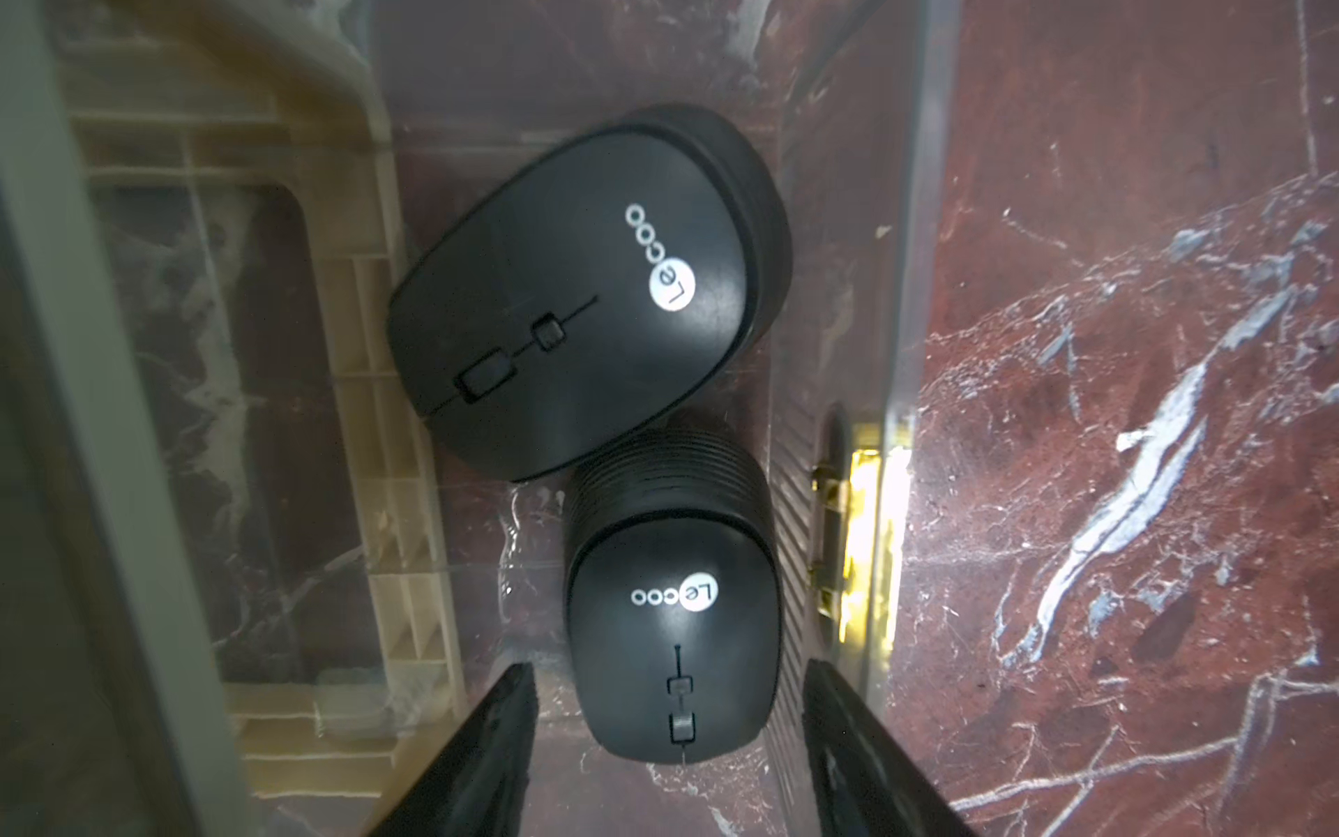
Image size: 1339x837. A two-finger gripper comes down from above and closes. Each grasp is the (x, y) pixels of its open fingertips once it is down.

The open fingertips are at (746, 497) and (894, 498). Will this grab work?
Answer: Yes

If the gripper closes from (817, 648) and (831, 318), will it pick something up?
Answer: Yes

